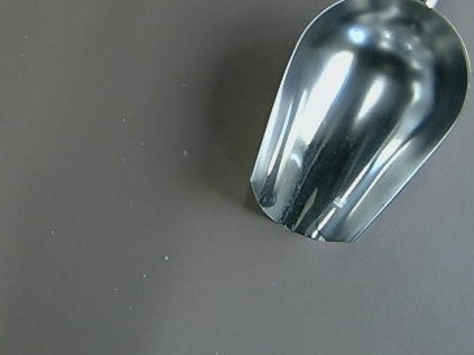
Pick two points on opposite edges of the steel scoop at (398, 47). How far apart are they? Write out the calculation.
Actual span: about 8.5 cm
Edges: (342, 0), (463, 101)
Span in pixels = sqrt((463 - 342)^2 + (101 - 0)^2) = 158 px
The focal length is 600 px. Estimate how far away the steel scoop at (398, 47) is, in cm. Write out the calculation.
Distance from the camera = focal length * actual span / span in pixels = 600 * 8.5 / 158 = 32.3 cm
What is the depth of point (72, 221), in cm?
36.2
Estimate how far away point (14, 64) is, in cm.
37.9
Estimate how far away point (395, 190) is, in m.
0.334
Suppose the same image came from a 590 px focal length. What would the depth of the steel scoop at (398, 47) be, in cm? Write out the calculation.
Distance from the camera = focal length * actual span / span in pixels = 590 * 8.5 / 158 = 31.7 cm
